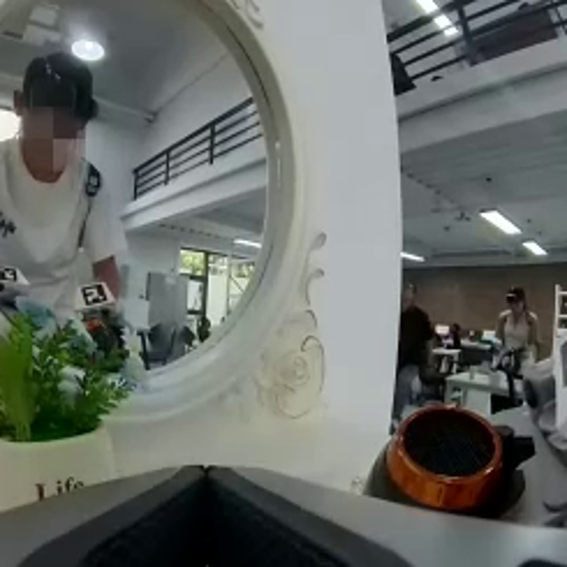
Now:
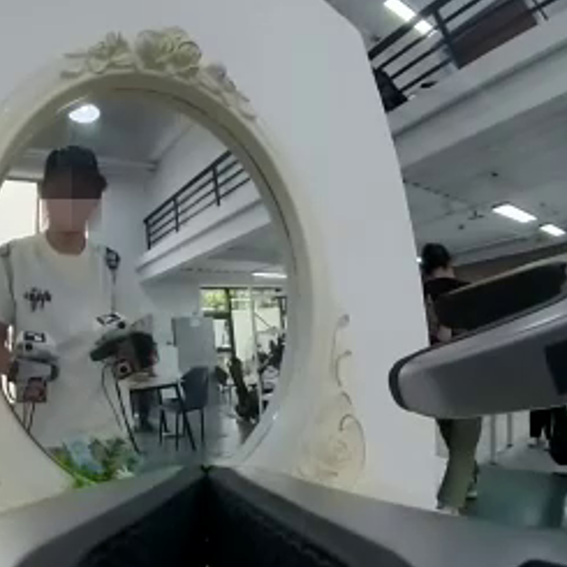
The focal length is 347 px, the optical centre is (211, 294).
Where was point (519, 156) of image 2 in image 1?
[516, 165]
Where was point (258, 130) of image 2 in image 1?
[263, 39]
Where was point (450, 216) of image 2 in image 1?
[437, 213]
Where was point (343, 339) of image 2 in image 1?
[317, 260]
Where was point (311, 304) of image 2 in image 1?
[290, 214]
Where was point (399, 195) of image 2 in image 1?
[392, 148]
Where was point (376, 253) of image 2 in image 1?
[361, 191]
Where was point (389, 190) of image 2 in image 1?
[384, 140]
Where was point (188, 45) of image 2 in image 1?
out of view
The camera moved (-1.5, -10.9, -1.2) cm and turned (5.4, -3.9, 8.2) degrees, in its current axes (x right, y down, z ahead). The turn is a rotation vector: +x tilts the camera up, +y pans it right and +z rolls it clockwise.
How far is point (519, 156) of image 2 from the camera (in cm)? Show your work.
In image 1: (516, 165)
Lens distortion: too large to triangulate
Depth ≈ 264.2 cm
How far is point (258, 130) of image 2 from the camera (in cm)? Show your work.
In image 1: (263, 39)
Lens distortion: too large to triangulate
Depth ≈ 52.3 cm
